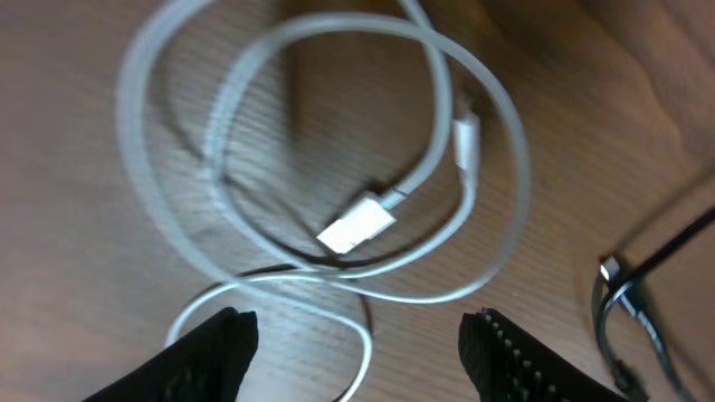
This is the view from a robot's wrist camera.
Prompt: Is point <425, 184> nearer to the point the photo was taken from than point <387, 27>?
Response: No

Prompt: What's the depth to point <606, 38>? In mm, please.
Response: Somewhere near 116 mm.

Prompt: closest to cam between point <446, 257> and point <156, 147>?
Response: Looks like point <156, 147>.

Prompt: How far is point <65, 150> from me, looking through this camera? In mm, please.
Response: It's roughly 120 mm from the lens.

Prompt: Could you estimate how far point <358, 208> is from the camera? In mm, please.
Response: About 133 mm.

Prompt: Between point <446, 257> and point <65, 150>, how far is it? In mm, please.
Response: My estimate is 143 mm.

